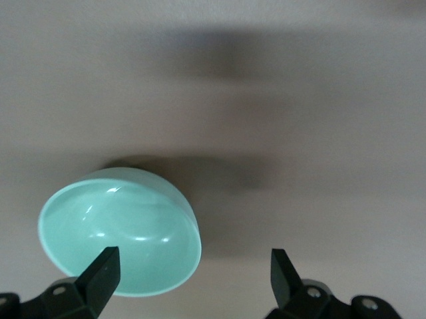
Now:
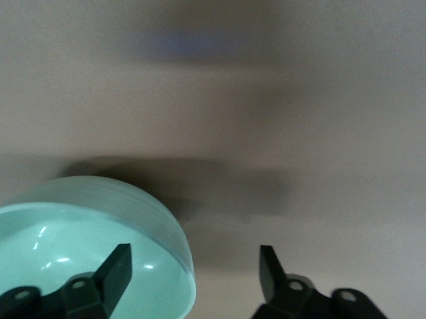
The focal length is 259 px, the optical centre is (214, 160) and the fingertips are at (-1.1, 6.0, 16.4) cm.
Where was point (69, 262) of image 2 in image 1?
[105, 235]
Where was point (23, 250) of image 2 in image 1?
[74, 222]
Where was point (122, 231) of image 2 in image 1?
[144, 214]
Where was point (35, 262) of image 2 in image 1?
[82, 232]
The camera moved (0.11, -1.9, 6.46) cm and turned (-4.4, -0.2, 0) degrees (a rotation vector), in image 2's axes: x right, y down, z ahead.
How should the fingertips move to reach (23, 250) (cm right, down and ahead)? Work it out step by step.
Match in image 1: (74, 222)
Lens distortion: small
Corrected for the turn = (74, 222) rotated by (4.4, 0.2, 0) degrees = (77, 201)
Parallax in x = 77 - 23 = 54 px
Pixels from centre = 77 - 214 = -137 px
Depth = (focal length * move right - pixels from centre * move ahead) / parallax = (259 * 0.11 - (-137) * 6.46) / 54 = (28.49 - (-885.02)) / 54 = 913.51 / 54 = 16.9 cm
Right of the camera: about -12.7 cm
Down from the camera: about 6.0 cm
Offset = (right, down, depth) - fingertips = (-12.7, 6.0, 16.9) - (-1.1, 6.0, 16.4) = (-11.6, 0.0, 0.5) cm
If I closed now, would that point be between the fingertips? no
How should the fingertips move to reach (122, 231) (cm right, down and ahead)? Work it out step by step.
Match in image 1: (144, 214)
Lens distortion: small
Corrected for the turn = (144, 214) rotated by (4.4, 0.2, 0) degrees = (146, 193)
Parallax in y = 193 - 231 = -38 px
Pixels from centre = 193 - 160 = 33 px
Depth = (focal length * move down - pixels from centre * move ahead) / parallax = (259 * (-1.9) - 33 * 6.46) / (-38) = (-492.1 - 213.18) / (-38) = -705.28 / (-38) = 18.6 cm
Right of the camera = (x - centre x) * depth / focal length = (122 - 214) * 18.6 / 259 = -6.6 cm
Down from the camera = (y - centre y) * depth / focal length = (231 - 160) * 18.6 / 259 = 5.1 cm
Offset = (right, down, depth) - fingertips = (-6.6, 5.1, 18.6) - (-1.1, 6.0, 16.4) = (-5.5, -0.9, 2.2) cm
If I closed now, would that point be between the fingertips? no
